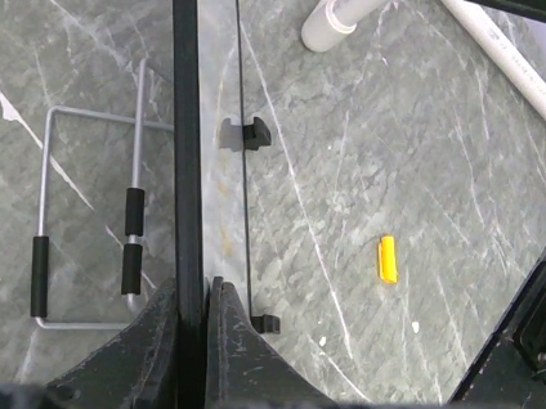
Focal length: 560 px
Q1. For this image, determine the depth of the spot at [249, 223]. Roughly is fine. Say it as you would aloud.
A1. forty-five centimetres

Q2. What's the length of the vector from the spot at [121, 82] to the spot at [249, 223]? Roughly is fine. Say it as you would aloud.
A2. fifteen centimetres

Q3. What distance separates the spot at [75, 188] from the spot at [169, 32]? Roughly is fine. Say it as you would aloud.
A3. sixteen centimetres

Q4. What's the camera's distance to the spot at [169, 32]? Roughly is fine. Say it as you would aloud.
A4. forty-five centimetres

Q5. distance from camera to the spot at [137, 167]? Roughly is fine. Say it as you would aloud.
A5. forty centimetres

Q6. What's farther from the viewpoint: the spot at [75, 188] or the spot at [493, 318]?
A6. the spot at [493, 318]

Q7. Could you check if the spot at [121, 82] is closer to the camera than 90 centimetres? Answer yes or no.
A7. yes

